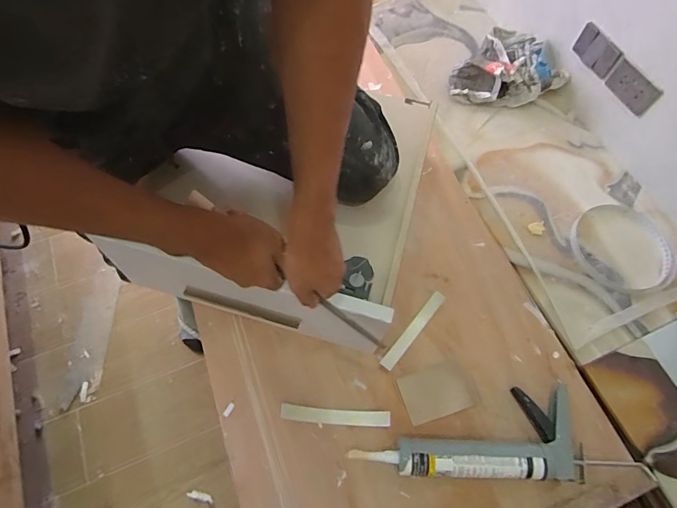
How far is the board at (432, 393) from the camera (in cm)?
69.0
